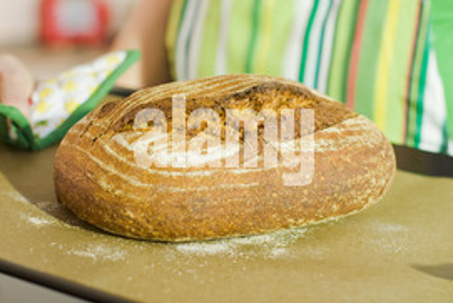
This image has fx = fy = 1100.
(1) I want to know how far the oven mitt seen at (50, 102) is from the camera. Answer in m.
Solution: ~0.964 m
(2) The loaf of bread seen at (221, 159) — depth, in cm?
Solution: ~80.8 cm
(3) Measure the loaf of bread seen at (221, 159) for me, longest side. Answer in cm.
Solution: ~25.2 cm
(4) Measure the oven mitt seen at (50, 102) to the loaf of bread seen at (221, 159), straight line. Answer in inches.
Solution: ~8.7 in
